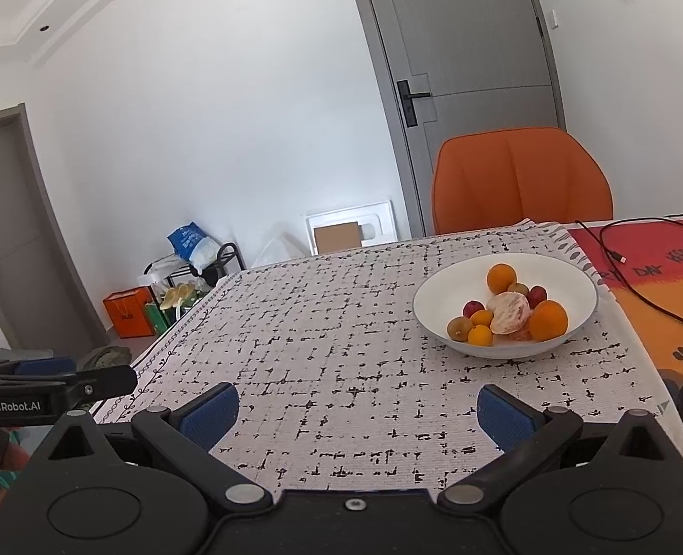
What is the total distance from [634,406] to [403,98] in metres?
1.721

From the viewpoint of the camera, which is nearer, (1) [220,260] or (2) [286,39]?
(2) [286,39]

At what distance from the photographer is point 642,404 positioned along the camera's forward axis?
21.8cm

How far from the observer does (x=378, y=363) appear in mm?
384

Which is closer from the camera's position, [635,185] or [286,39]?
[635,185]

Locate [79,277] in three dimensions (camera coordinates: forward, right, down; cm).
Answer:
(234.1, -200.1, -2.5)

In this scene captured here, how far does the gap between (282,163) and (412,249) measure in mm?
1457

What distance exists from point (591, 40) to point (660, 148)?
0.543m

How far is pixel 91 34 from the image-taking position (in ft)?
5.583

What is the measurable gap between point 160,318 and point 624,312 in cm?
245.1

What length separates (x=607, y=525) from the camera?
0.037m

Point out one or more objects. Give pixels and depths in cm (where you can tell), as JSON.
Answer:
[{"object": "colourful mat", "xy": [666, 267], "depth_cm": 38.4}, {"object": "white bowl", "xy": [450, 287], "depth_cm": 44.6}, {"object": "peeled citrus", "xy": [510, 312], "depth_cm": 33.7}, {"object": "orange chair", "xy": [521, 182], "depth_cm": 85.7}, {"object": "black cable", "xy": [651, 304]}, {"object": "kiwi", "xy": [459, 328], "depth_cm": 36.2}]

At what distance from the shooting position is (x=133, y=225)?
2254mm

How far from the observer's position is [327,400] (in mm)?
352

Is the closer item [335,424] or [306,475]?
[306,475]

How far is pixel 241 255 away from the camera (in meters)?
2.199

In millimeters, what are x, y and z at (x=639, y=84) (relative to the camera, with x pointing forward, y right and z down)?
(754, 900, -614)

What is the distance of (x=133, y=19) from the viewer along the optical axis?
5.400ft
